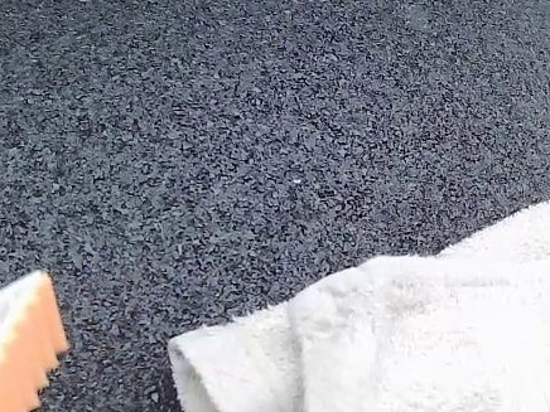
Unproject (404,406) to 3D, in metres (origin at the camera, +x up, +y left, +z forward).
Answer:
(-0.044, -0.027, 0.143)

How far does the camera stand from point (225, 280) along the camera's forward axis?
0.202m

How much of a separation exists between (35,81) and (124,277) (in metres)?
0.074

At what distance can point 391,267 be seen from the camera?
0.165 metres

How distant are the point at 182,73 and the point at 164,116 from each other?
1.9 cm

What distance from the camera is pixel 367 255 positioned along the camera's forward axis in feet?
0.719

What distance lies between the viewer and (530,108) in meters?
0.274

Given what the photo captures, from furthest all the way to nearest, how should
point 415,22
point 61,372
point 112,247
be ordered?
point 415,22 → point 112,247 → point 61,372

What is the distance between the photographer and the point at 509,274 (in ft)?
0.632

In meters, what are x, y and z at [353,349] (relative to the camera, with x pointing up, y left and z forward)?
(-0.030, -0.016, 0.143)

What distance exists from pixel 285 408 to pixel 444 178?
0.428 feet

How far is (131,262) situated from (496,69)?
174 millimetres

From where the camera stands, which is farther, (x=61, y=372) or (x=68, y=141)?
(x=68, y=141)

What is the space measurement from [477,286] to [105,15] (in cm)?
15.5

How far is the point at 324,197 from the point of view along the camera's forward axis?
225mm

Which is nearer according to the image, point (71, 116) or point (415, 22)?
point (71, 116)

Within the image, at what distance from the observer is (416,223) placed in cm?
23.0

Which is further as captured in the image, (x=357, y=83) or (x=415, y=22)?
(x=415, y=22)

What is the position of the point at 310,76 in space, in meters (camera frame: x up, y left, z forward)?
(0.046, -0.013, 0.246)

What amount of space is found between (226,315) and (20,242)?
2.52 inches

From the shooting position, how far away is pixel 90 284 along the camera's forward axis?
18.9cm

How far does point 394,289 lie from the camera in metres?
0.162

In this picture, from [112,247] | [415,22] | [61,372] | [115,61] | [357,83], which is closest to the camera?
[61,372]
